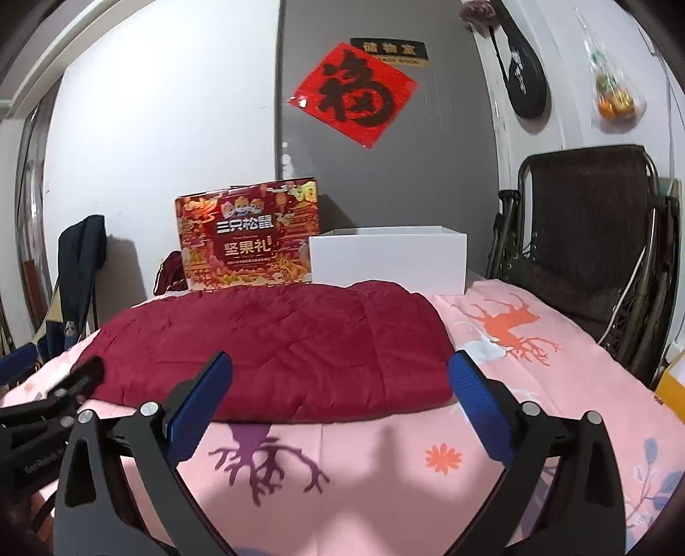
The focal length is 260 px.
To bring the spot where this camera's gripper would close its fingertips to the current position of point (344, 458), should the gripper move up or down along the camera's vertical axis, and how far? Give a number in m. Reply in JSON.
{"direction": "down", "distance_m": 0.117}

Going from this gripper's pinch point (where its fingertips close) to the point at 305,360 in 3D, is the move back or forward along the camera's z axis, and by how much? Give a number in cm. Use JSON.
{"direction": "forward", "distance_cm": 11.5}

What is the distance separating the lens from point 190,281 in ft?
2.236

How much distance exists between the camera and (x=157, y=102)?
67.6 cm

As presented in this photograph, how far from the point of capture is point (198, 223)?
2.077ft

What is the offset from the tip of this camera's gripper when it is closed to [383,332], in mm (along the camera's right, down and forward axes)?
(47, 21, 158)

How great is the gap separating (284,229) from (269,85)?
54.7 cm

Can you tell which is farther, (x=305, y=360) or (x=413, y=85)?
(x=413, y=85)

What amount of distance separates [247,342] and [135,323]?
22.1 centimetres

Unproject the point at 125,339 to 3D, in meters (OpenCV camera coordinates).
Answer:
(-0.296, 0.080, 0.266)

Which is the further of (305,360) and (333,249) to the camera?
(333,249)

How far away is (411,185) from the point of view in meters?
0.822

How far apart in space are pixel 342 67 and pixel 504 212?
75.0 cm

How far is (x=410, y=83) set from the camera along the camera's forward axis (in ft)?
2.336

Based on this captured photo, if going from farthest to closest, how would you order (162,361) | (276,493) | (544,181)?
(544,181)
(162,361)
(276,493)

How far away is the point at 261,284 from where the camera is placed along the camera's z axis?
70.1 centimetres

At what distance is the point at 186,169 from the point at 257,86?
0.389 m

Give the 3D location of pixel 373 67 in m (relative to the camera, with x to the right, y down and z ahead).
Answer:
(0.116, -0.752, 0.697)

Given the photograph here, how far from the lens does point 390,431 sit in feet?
0.712

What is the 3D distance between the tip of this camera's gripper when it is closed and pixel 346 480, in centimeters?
13.1

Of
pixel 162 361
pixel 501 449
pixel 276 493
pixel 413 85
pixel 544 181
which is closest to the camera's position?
pixel 501 449

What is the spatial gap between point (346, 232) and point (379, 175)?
224 millimetres

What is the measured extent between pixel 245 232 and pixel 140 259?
61.0cm

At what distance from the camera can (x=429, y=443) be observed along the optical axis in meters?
0.196

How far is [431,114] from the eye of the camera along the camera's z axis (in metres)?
0.746

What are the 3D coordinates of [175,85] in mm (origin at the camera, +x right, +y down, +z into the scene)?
(-649, -769, 662)
